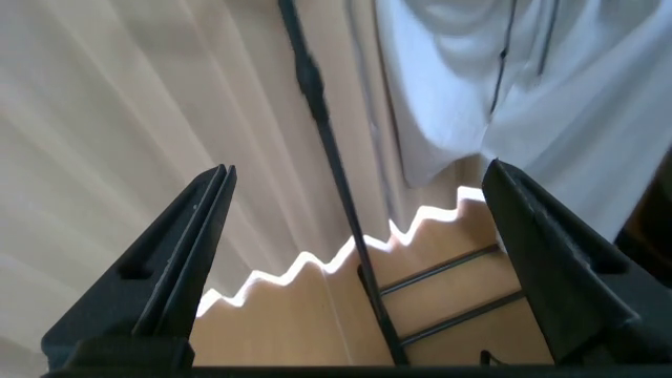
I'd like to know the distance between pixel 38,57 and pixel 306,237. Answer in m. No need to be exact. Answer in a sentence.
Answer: Taking depth into account, pixel 38,57 and pixel 306,237 are 0.77 meters apart.
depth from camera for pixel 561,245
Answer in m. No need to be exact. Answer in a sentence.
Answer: Pixel 561,245 sits 0.11 meters from the camera.
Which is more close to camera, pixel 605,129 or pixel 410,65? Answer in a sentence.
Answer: The nearer to the camera, of pixel 605,129 and pixel 410,65, is pixel 605,129.
